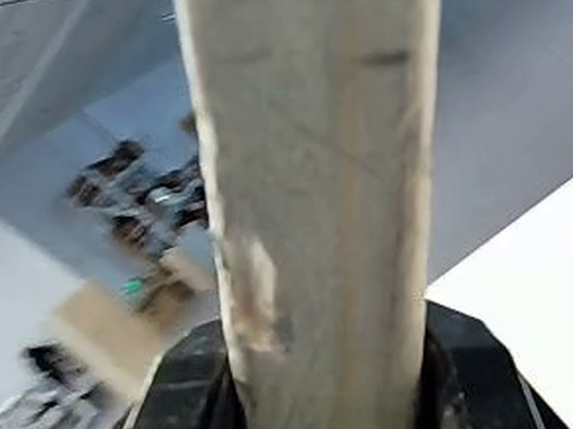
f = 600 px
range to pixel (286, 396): 2.6 inches
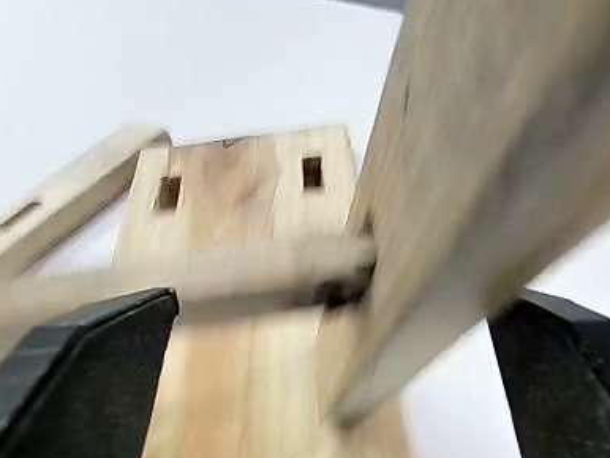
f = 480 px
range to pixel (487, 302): 2.9 inches
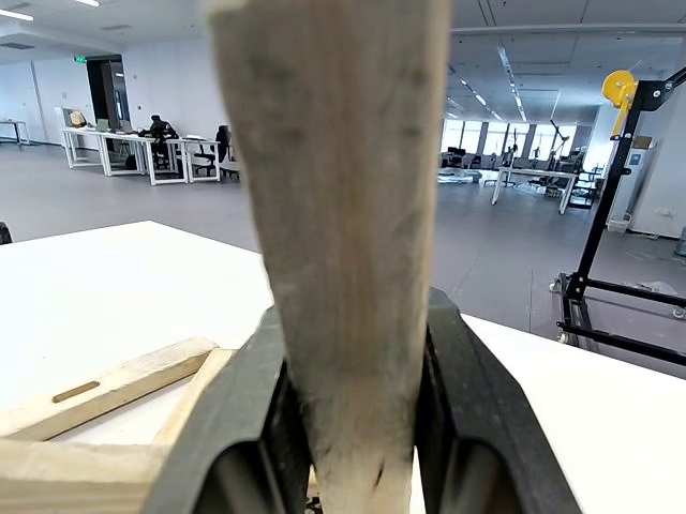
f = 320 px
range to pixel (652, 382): 14.0 inches
